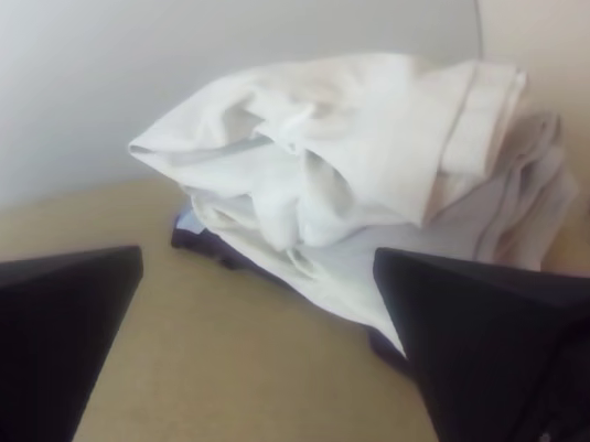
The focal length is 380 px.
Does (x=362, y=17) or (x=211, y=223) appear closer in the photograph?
(x=211, y=223)

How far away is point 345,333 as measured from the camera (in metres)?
0.247

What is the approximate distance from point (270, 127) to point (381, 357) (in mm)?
157

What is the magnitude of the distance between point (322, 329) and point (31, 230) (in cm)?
43.9

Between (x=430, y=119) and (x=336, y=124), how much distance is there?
0.050 meters

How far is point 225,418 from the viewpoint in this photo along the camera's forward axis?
0.201 metres

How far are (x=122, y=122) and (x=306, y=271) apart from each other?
1.830 ft

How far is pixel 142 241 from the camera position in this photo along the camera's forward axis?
38.7 centimetres

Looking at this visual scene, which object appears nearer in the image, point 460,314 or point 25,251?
point 460,314

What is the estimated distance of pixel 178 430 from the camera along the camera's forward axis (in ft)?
0.638

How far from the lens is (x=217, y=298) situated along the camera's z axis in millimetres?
298

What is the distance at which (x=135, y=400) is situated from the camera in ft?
0.702

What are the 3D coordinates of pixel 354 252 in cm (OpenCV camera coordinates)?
(3.2, 1.7, 20.0)

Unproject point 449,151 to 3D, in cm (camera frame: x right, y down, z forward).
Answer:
(6.9, -2.9, 15.7)

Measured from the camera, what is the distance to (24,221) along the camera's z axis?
18.91 inches

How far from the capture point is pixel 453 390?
7.3 centimetres

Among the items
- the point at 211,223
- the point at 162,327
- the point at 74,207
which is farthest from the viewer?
the point at 74,207

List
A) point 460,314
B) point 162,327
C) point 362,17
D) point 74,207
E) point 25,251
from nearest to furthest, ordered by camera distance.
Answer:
point 460,314 < point 162,327 < point 25,251 < point 74,207 < point 362,17

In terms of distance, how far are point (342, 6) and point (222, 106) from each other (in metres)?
0.520

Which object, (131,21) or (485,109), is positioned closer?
(485,109)

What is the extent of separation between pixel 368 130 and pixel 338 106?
3.5cm

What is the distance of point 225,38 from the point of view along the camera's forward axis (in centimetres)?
60.6

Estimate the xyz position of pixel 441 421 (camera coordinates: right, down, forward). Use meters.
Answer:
(0.035, 0.049, 0.077)
